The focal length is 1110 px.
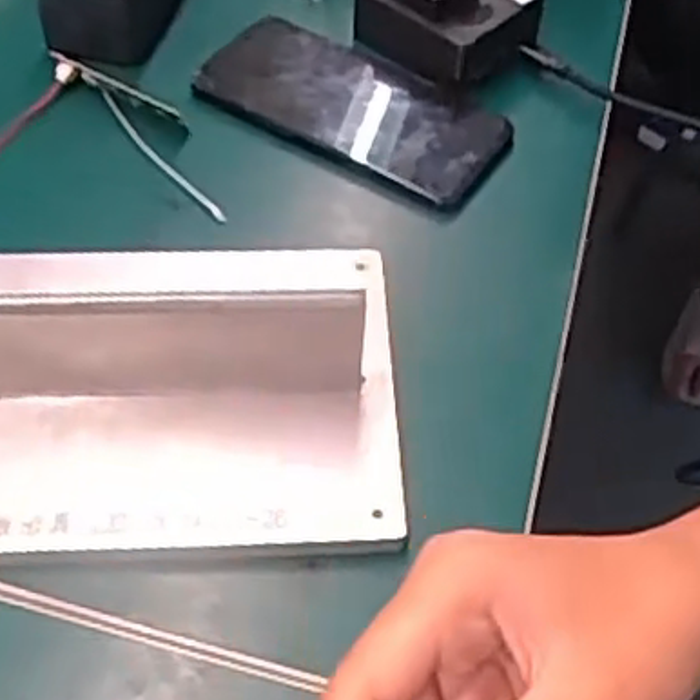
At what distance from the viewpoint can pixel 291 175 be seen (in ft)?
1.731

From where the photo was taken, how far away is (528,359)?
0.488 meters

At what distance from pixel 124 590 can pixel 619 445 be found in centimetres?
107.2

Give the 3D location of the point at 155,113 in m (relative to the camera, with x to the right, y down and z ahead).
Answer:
(-0.095, -0.116, 0.534)

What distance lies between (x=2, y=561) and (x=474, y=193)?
0.264 meters

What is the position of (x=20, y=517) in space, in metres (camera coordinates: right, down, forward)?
(-0.116, 0.059, 0.401)

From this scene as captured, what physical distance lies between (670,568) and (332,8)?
15.82 inches

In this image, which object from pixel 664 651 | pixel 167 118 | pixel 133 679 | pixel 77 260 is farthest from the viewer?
pixel 167 118

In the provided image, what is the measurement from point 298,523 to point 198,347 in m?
0.073

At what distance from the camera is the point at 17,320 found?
0.396m

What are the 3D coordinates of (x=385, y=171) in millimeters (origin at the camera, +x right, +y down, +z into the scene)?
(16, -83, 512)

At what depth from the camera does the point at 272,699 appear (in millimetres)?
376

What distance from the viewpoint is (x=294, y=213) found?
517 mm

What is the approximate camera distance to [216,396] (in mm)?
432

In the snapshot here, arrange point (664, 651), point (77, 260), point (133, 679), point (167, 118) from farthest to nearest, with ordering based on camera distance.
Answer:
1. point (167, 118)
2. point (77, 260)
3. point (133, 679)
4. point (664, 651)

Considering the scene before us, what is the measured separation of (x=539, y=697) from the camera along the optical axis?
265mm

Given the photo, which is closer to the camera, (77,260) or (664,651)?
(664,651)

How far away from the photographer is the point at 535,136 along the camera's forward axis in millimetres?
552

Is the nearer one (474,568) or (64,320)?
(474,568)

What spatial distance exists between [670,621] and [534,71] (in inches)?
14.29

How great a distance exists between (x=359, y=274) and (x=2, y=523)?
0.175 meters

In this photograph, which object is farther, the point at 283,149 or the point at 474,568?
the point at 283,149

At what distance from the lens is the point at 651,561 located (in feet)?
0.935
